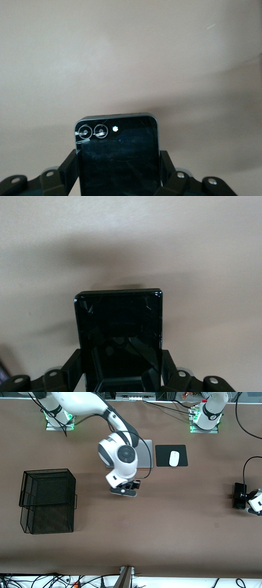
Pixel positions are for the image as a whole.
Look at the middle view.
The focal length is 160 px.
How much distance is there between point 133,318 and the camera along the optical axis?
13.3 centimetres

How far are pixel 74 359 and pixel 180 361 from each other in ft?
0.465

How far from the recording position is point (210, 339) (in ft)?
0.672

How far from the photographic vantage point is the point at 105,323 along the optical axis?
0.133m

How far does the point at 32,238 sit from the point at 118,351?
122 millimetres

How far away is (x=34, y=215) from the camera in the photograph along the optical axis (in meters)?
0.126

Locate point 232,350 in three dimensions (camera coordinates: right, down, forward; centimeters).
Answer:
(13.8, 7.6, 21.8)

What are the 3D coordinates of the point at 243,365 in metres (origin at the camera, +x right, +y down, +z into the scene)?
(0.165, 0.103, 0.233)

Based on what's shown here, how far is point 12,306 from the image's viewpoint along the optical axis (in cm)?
15.3

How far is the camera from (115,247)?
145 mm

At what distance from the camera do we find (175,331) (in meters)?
0.192

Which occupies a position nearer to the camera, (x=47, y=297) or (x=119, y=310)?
(x=119, y=310)

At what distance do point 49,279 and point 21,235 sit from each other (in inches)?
1.66

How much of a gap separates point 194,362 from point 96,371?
0.139m

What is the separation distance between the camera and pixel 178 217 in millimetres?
143

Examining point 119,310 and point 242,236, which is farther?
point 242,236

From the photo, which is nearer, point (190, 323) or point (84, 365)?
point (84, 365)
